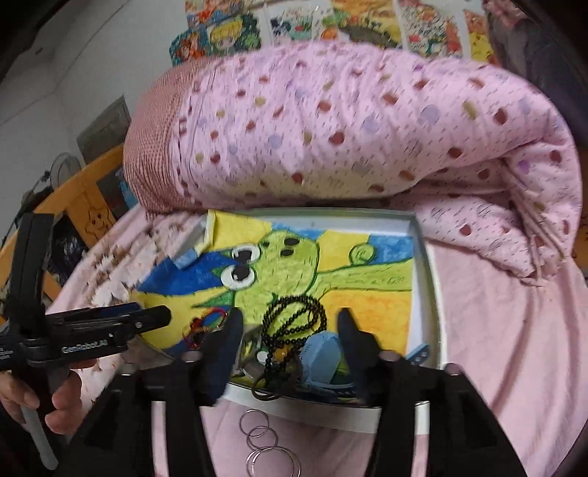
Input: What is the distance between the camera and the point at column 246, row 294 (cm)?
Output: 28.6
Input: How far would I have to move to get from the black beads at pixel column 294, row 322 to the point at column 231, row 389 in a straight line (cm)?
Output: 10.3
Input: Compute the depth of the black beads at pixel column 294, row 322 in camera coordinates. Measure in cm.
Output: 24.5
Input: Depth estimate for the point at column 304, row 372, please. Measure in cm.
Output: 16.7
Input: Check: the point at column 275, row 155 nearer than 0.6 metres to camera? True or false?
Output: true
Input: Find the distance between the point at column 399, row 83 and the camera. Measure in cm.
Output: 17.6
